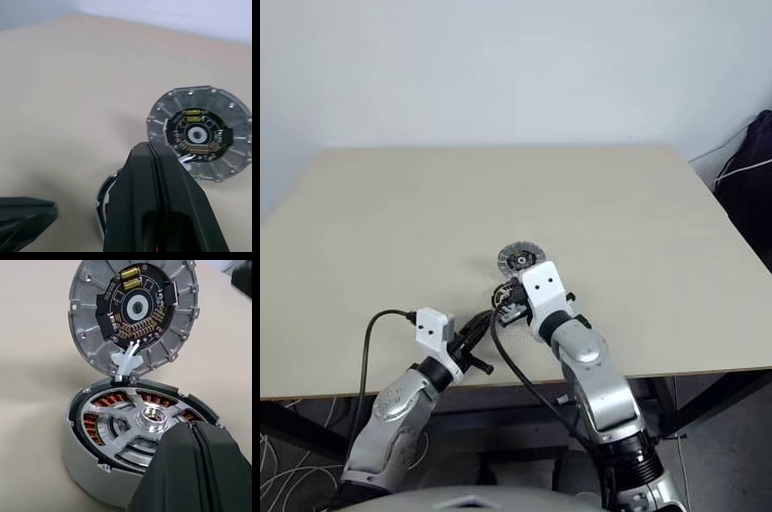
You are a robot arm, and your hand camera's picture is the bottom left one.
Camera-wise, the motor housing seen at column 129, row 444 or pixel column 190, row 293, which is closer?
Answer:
motor housing seen at column 129, row 444
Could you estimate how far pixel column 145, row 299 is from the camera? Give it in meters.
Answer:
0.211
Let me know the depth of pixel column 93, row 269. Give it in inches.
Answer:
7.2
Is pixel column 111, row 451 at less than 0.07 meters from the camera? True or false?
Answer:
False
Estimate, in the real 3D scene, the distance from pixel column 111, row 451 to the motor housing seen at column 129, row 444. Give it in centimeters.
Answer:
1.2
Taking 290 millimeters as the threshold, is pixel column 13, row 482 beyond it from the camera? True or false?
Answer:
False
